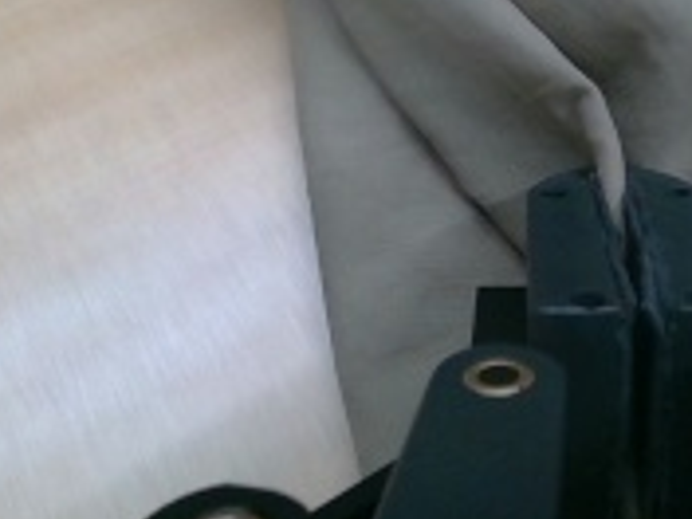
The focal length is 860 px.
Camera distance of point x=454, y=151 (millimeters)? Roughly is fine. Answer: Estimated at 104 mm.
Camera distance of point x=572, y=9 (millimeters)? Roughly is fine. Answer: Estimated at 105 mm.
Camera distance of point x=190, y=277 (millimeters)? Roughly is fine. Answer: Estimated at 120 mm.
